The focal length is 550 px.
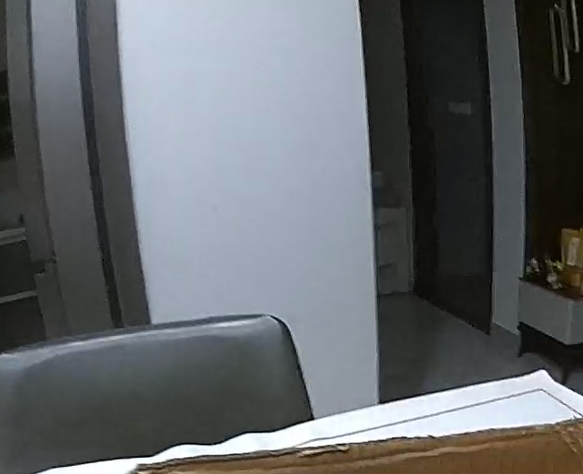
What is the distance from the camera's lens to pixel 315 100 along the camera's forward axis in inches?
53.46

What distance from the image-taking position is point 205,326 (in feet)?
1.957

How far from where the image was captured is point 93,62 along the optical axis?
1.214 meters

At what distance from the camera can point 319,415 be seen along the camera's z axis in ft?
4.813

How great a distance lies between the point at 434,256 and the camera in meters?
3.437

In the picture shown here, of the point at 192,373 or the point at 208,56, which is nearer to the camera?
the point at 192,373

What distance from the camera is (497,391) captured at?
1.951 ft

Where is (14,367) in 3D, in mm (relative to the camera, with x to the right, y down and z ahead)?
(-307, 127, 542)

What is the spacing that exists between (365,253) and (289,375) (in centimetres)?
89.7

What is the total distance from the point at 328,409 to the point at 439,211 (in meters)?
2.126

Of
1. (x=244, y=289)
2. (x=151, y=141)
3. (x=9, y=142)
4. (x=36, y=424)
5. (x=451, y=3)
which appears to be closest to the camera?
(x=36, y=424)

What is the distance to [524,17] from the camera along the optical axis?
7.530 ft

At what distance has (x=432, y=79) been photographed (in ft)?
10.560

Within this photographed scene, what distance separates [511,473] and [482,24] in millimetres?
2817

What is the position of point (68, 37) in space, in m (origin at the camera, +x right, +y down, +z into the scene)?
(-0.568, -0.558, 1.308)

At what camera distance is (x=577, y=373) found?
2196mm

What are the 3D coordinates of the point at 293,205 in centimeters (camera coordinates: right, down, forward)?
(0.4, -7.9, 137.8)

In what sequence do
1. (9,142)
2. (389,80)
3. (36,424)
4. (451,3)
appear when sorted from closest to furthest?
(36,424), (451,3), (9,142), (389,80)

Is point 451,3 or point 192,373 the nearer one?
point 192,373

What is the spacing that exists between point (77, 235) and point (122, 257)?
0.192m

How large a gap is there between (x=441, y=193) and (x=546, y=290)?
114.4cm

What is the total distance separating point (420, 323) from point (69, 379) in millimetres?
2744

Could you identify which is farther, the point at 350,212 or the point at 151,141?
the point at 350,212
